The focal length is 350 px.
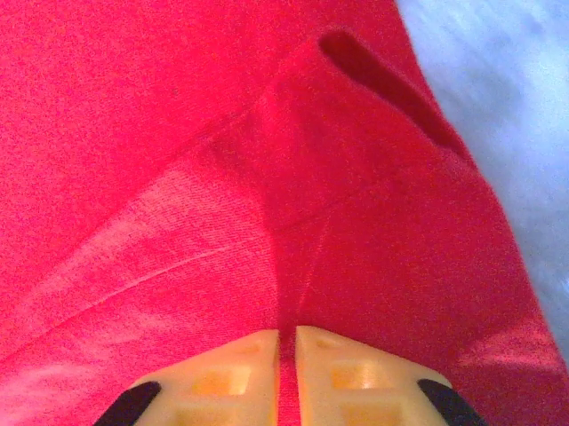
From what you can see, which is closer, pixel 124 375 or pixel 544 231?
pixel 544 231

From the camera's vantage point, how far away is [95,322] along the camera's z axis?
9.9cm

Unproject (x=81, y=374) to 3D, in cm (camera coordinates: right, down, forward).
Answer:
(-6.4, 5.0, 10.8)

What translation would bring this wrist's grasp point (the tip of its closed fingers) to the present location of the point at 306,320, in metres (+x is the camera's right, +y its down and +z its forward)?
(0.004, -0.009, -0.008)

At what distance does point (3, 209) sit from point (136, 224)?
0.047 metres

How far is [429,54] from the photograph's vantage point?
0.068 metres

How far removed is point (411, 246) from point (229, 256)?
0.141 feet

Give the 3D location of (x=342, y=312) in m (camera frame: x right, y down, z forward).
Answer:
(0.013, 0.024, 0.082)

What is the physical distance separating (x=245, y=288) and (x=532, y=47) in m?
0.077

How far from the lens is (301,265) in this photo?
3.28 inches

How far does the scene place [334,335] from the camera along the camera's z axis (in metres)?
0.084

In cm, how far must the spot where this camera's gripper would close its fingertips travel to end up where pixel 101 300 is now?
5.5

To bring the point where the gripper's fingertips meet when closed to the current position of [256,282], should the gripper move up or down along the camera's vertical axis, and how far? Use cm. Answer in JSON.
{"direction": "up", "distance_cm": 1.8}

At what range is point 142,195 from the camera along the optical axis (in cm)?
9.0

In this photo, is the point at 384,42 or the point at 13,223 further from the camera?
the point at 13,223

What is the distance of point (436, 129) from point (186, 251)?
2.56 inches

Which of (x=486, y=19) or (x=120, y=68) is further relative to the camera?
(x=120, y=68)

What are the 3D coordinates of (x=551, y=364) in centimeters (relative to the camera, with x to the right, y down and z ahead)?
(5.5, 3.1, 7.1)

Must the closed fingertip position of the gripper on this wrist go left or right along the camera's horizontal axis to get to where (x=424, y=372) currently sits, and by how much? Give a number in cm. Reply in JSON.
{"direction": "right", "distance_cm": 2.5}

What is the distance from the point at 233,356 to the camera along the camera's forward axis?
0.074m

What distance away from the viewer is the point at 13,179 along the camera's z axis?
0.328 feet

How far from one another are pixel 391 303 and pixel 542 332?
0.030 m

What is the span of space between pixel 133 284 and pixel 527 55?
0.341 feet

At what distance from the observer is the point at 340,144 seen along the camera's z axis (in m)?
0.076

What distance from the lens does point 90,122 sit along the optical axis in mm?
92
